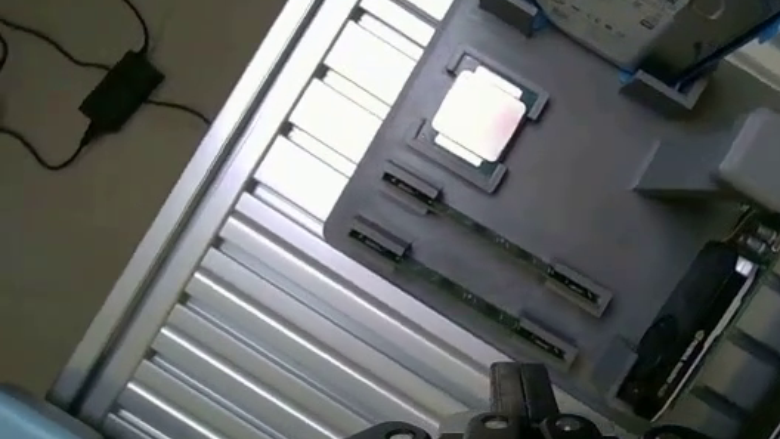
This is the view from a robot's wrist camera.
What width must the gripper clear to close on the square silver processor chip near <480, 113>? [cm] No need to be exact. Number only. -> 4
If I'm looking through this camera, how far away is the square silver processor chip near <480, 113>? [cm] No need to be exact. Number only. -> 32
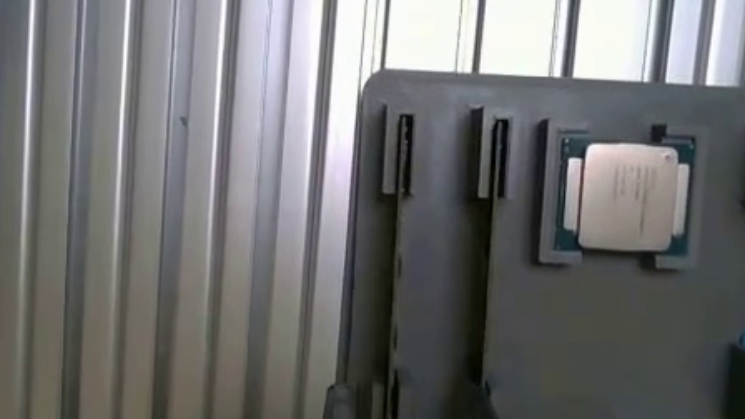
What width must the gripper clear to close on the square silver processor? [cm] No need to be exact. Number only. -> 4
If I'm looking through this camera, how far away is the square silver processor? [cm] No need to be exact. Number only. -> 26
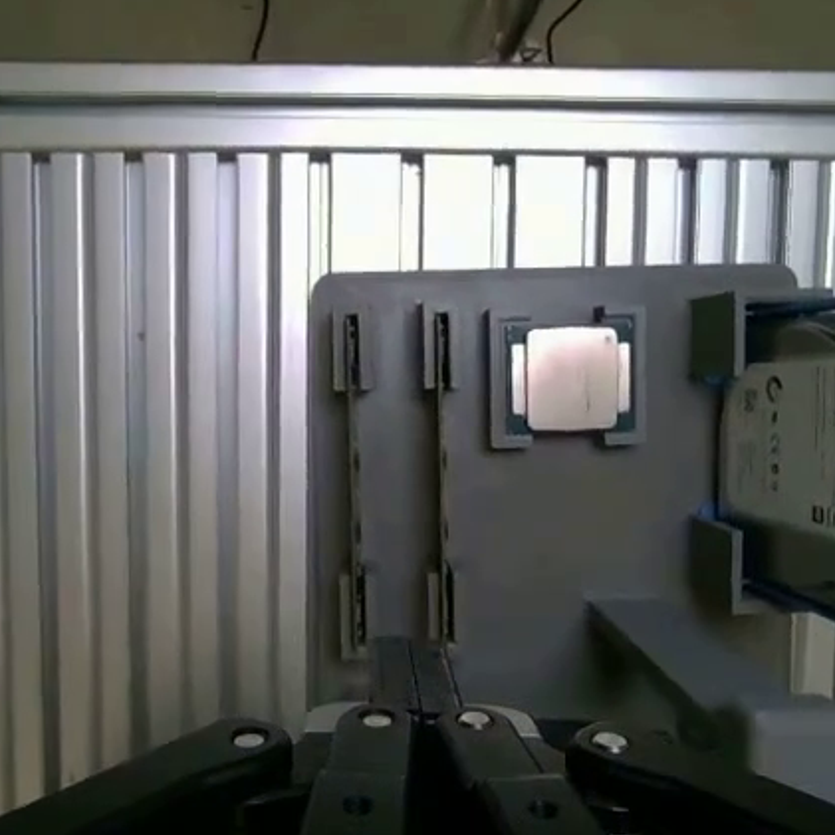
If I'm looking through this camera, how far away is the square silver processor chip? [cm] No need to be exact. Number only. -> 32
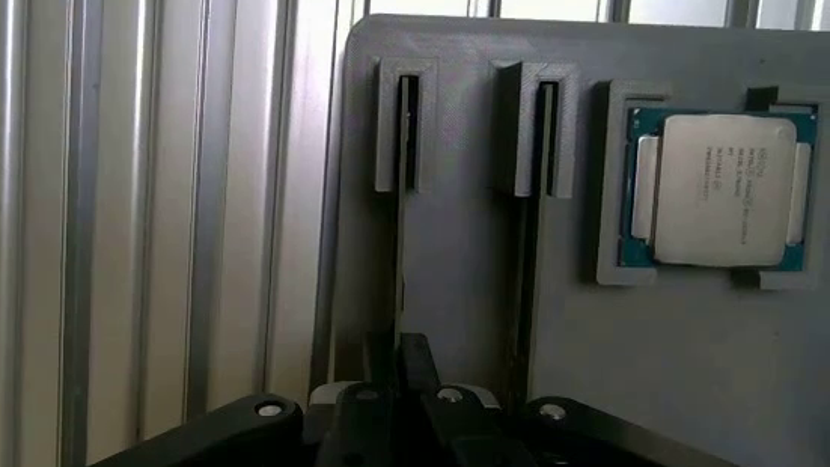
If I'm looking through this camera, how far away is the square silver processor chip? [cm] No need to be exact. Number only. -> 16
